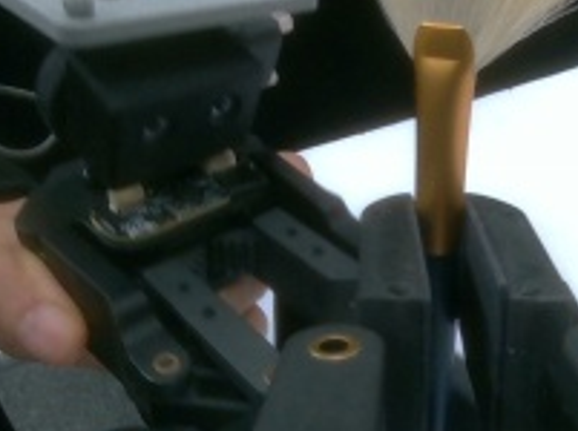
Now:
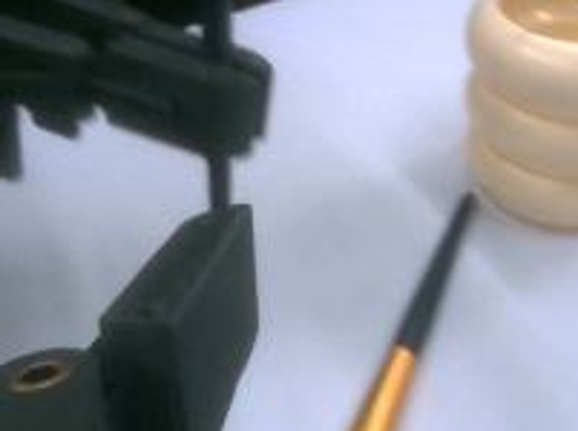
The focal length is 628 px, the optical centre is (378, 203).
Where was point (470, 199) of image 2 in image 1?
out of view
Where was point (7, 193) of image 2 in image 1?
hidden
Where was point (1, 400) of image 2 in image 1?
on the gripper
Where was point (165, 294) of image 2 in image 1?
on the gripper
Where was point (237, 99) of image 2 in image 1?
moved
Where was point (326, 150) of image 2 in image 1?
out of view
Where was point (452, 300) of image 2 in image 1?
out of view
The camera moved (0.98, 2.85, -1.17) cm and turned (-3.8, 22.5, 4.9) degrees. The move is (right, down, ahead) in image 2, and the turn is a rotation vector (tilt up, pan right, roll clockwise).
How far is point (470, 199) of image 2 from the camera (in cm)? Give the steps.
In image 1: out of view, so can't triangulate
Depth ≈ 32.0 cm
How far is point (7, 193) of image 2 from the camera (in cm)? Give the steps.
In image 1: hidden, so can't triangulate
Depth ≈ 35.7 cm
